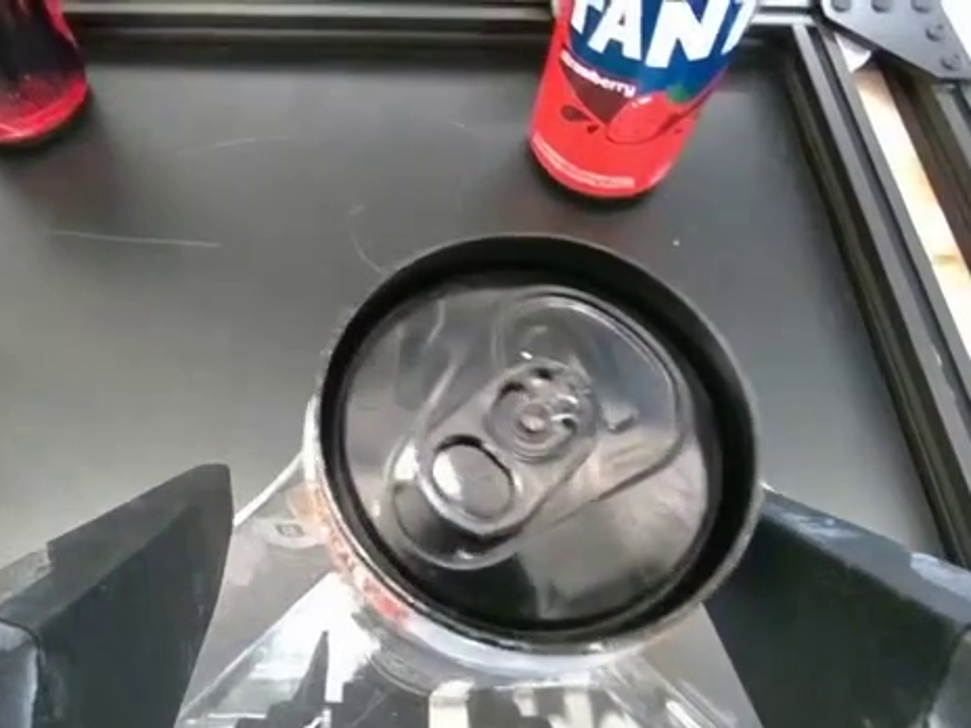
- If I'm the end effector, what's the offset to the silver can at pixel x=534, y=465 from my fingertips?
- Right: 0.006 metres, up: 0.019 metres, back: 0.026 metres
